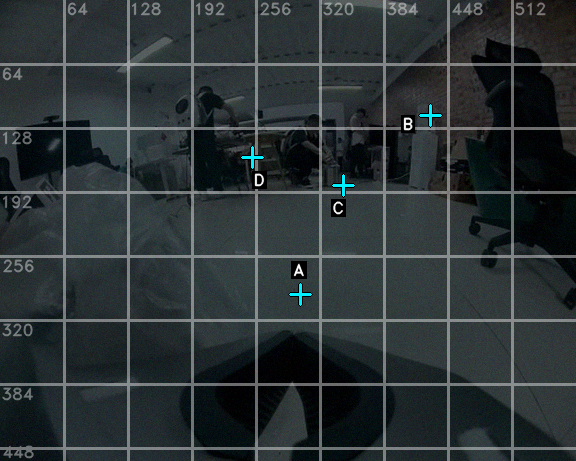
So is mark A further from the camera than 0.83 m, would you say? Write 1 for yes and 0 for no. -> 0
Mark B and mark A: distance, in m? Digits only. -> 3.10
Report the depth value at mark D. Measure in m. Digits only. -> 4.83
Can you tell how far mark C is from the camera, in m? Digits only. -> 2.59
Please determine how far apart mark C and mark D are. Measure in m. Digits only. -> 3.21
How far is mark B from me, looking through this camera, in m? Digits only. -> 1.87
